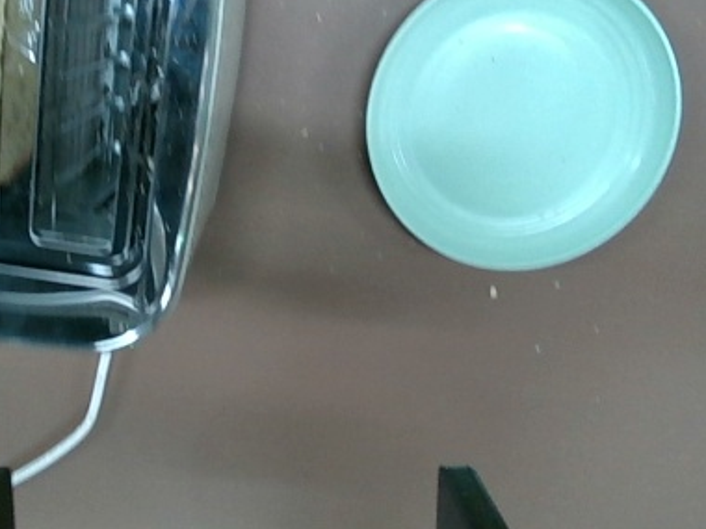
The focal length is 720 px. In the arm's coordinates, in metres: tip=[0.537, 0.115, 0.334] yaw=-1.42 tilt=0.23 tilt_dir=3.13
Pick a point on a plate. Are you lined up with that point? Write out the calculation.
Plate: pixel (524, 101)
Spot straight below the gripper: (275, 145)
Error right in the image ≈ 0.164 m
Error up in the image ≈ 0.028 m
Image right, in the arm's axes = (cos(yaw), sin(yaw)) = (cos(-1.42), sin(-1.42)) = (0.150, -0.989)
Image up, in the arm's axes = (-sin(yaw), cos(yaw)) = (0.989, 0.150)
Move = error right * image right + error up * image up = 0.164 * (0.150, -0.989) + 0.028 * (0.989, 0.150) = (0.052, -0.158) m
New position = tip + move = (0.537, 0.115) + (0.052, -0.158) = (0.589, -0.043) m
Length of the move = sqrt(0.052^2 + (-0.158)^2) = 0.166 m
Lined up (within 0.02 m)? 0.166 >= 0.02, so no
